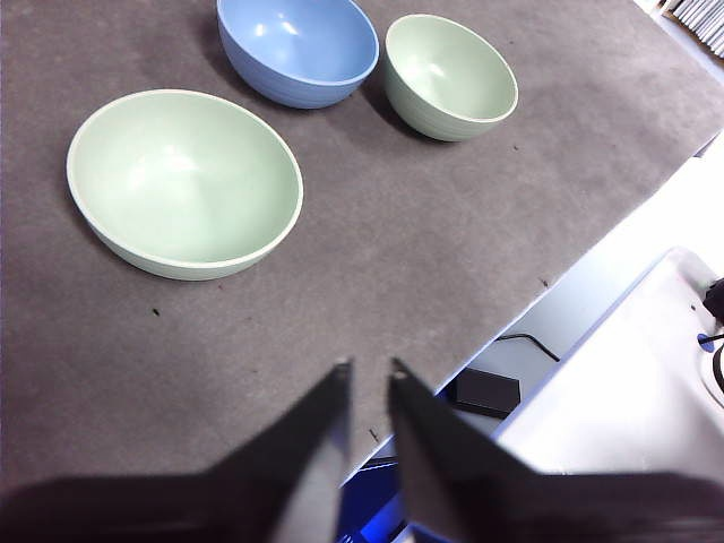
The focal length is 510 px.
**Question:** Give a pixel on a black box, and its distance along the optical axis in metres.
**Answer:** (487, 394), 1.289 m

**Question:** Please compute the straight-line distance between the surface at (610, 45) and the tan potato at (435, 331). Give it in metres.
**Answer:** I can't see the tan potato here.

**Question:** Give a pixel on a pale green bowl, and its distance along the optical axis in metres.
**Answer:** (180, 180), 0.369 m

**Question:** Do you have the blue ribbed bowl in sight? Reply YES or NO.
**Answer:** YES

